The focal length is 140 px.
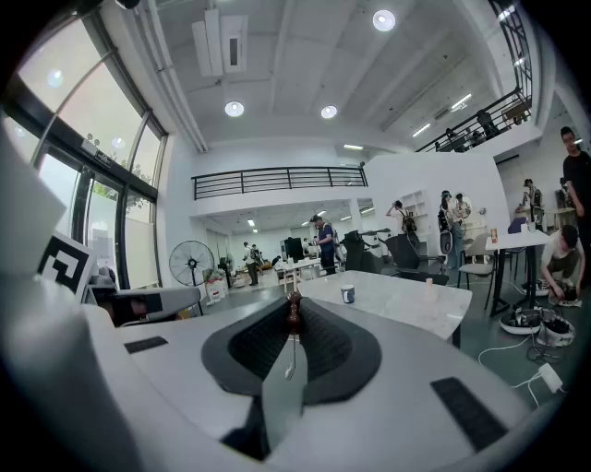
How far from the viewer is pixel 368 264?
1835 millimetres

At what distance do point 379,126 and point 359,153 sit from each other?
1.65m

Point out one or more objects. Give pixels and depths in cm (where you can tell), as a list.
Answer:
- cup [347,295]: 68.5 cm
- spoon [288,371]

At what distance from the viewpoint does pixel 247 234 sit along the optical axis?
6.56m

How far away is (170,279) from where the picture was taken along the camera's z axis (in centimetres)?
223.3

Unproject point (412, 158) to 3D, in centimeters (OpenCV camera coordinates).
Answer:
(301.2, -197.9, 274.7)

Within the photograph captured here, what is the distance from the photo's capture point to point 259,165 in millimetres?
4236

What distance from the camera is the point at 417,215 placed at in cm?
288.8

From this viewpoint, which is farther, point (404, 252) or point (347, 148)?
point (347, 148)

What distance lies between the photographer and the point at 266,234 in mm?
6745

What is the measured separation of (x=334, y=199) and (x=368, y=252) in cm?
295.4

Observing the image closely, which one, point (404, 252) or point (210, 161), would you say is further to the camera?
point (210, 161)

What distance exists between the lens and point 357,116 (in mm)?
4529

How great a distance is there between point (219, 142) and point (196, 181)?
157.6cm

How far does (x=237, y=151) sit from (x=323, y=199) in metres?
3.33

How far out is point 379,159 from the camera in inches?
150.23

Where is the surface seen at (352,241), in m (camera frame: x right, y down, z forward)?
(0.797, 0.118, 1.919)

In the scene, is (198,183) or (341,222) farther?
(341,222)
